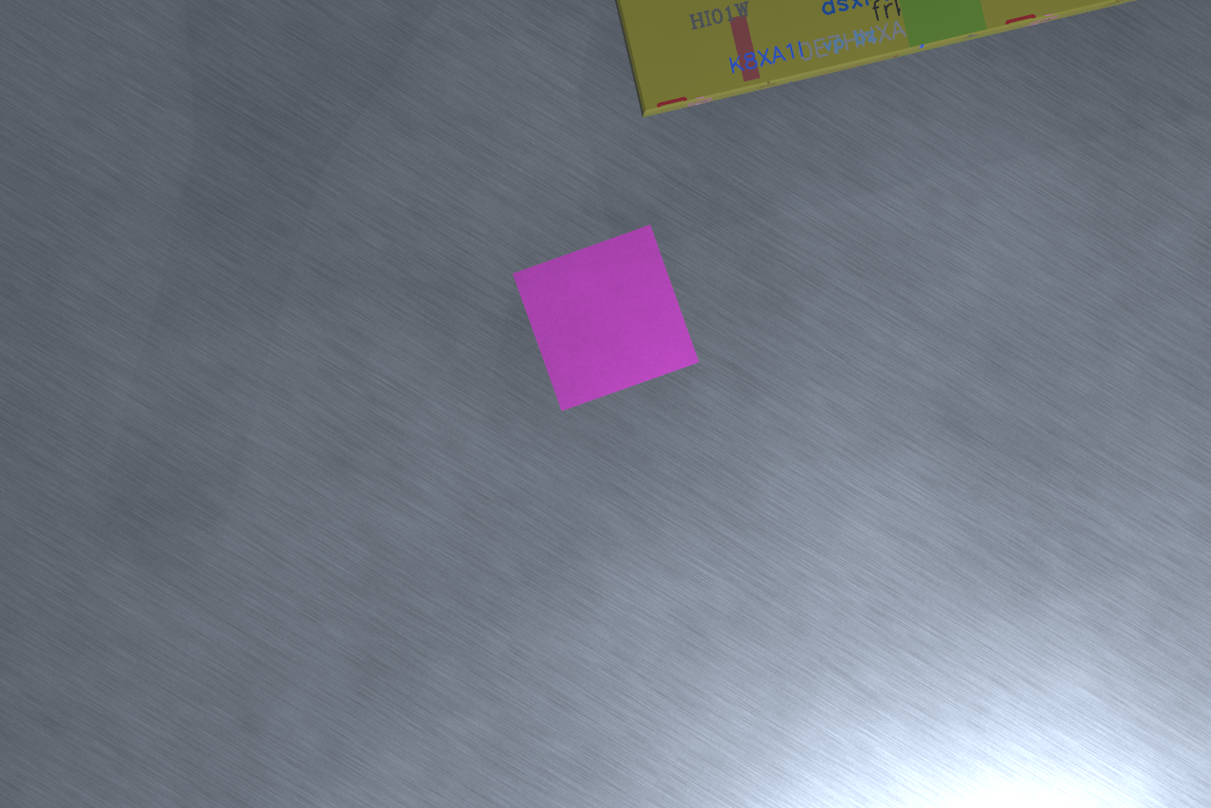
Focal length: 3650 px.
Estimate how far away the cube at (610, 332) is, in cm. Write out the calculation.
Actual size ≈ 4.1 cm
Opposite edges: (581, 249), (630, 386)
Apparent size = √((630 - 581)² + (386 - 249)²) = 145 px
Distance from the camera = focal length · actual size / apparent size = 3650 · 4.1 / 145 = 103.2 cm
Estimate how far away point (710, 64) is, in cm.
104.3
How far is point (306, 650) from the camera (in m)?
1.08
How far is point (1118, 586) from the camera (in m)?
1.08
